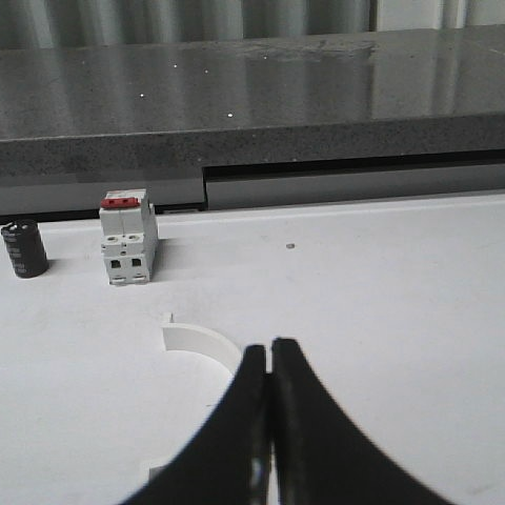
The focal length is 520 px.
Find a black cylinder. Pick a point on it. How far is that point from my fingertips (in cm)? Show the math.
Where the fingertips would meet: at (279, 382), depth ≈ 11.7 cm
Black cylinder: at (20, 234), depth ≈ 46.0 cm
Ahead = object depth - fingertip depth = 46.0 - 11.7 = 34.3 cm
Right of the fingertips ≈ -21.9 cm
Down from the fingertips ≈ -3.7 cm
Distance = √(ahead² + right² + down²) = √(34.3² + (-21.9)² + (-3.7)²) = 40.9 cm
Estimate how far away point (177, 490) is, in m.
0.064
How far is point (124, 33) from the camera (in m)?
1.028
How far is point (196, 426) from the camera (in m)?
0.322
